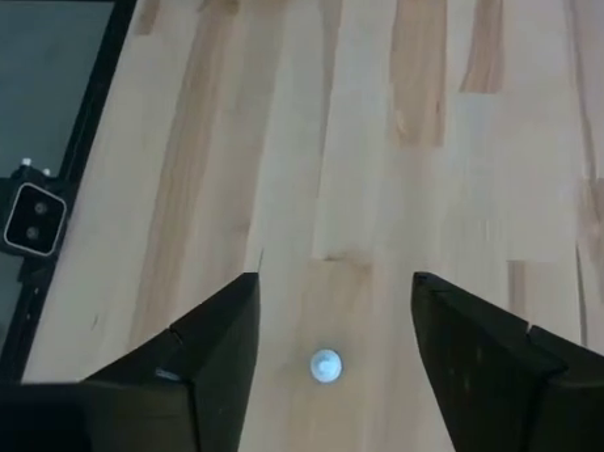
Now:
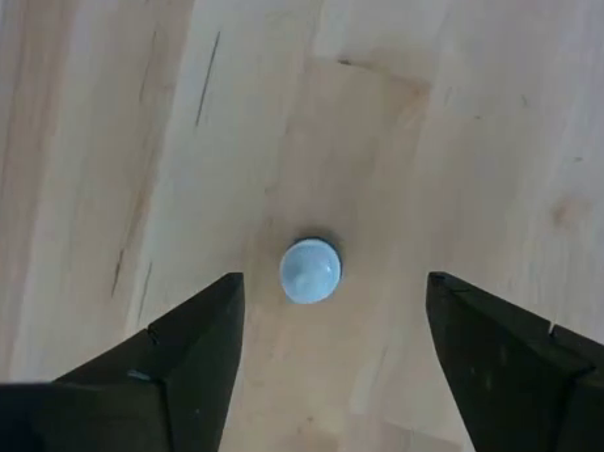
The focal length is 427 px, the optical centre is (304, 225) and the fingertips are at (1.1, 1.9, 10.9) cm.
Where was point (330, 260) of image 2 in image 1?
[336, 359]
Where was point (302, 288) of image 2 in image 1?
[322, 371]
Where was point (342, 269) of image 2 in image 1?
[343, 365]
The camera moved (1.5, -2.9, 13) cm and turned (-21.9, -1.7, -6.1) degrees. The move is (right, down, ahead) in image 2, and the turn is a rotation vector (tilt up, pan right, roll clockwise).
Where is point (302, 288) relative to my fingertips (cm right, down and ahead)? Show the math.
Same point in image 1: (322, 371)
Lens distortion: small
Without the rotation = (322, 371) rotated by (21.9, 1.7, 6.1) degrees = (327, 204)
Parallax in y = 204 - 288 = -84 px
Pixels from centre = 204 - 225 = -21 px
Depth = (focal length · move down - pixels from centre · move ahead) / parallax = (427 · (-2.9) - (-21) · 13) / (-84) = (-1238.3 - (-273)) / (-84) = -965.3 / (-84) = 11.5 cm
Right of the camera = (x - centre x) · depth / focal length = (302 - 304) · 11.5 / 427 = -0.1 cm
Down from the camera = (y - centre y) · depth / focal length = (288 - 225) · 11.5 / 427 = 1.7 cm
Offset = (right, down, depth) - fingertips = (-0.1, 1.7, 11.5) - (1.1, 1.9, 10.9) = (-1.2, -0.2, 0.6) cm
Between the fingers? maybe
